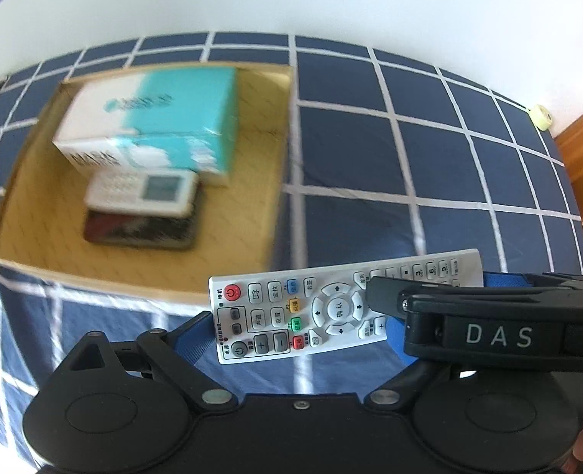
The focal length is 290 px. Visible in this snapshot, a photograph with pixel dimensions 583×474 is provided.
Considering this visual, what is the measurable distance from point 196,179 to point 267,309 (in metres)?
0.201

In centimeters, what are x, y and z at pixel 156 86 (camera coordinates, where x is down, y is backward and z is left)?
(-16.0, -24.8, 14.2)

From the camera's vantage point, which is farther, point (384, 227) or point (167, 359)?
point (384, 227)

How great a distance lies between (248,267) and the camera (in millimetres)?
302

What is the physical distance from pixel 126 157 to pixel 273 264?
0.199 m

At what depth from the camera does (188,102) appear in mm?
242

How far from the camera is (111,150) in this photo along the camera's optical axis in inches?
9.53

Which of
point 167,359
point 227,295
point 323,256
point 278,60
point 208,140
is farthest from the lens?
point 278,60

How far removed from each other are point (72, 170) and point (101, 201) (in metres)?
0.131

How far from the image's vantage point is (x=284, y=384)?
0.928 ft

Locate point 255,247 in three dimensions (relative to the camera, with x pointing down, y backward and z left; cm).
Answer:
(1.2, -31.0, 4.0)

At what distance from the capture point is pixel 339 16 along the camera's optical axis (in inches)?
16.03

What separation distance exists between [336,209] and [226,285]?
23.7 cm

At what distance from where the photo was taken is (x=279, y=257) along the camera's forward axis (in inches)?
12.65

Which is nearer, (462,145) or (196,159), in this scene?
(196,159)

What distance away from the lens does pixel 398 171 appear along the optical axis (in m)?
0.373

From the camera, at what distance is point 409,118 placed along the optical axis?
1.332 feet

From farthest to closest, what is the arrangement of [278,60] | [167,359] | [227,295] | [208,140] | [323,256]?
[278,60] → [323,256] → [208,140] → [227,295] → [167,359]

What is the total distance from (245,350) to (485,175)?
0.467m

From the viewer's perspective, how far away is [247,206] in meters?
0.323

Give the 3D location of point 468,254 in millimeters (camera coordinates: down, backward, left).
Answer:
(9, -149, -106)

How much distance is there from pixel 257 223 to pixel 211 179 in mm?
71

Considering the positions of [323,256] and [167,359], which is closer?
[167,359]
